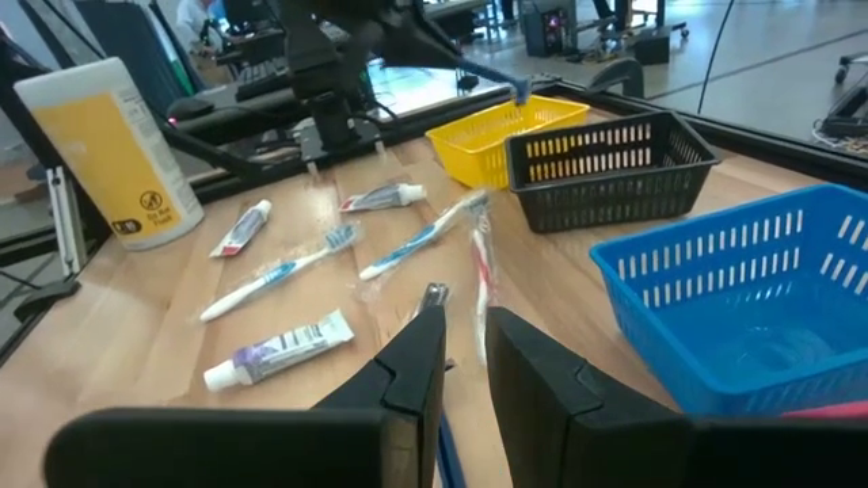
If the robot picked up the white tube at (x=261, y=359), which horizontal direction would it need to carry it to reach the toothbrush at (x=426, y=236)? Right.
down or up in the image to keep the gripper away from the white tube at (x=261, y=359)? Up.
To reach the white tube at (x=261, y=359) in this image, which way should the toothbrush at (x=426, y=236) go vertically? Down.
